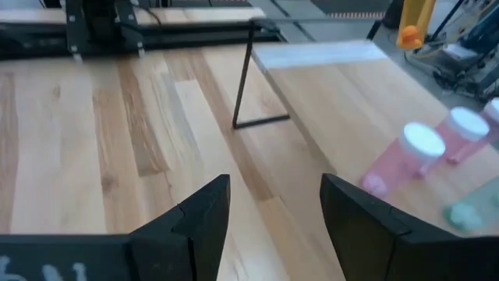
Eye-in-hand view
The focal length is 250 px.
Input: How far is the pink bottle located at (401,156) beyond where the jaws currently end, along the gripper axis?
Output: Approximately 5.3 cm.
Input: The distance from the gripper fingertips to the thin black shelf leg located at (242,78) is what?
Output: Approximately 25.8 cm.
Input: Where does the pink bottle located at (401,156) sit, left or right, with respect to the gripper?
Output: Right.
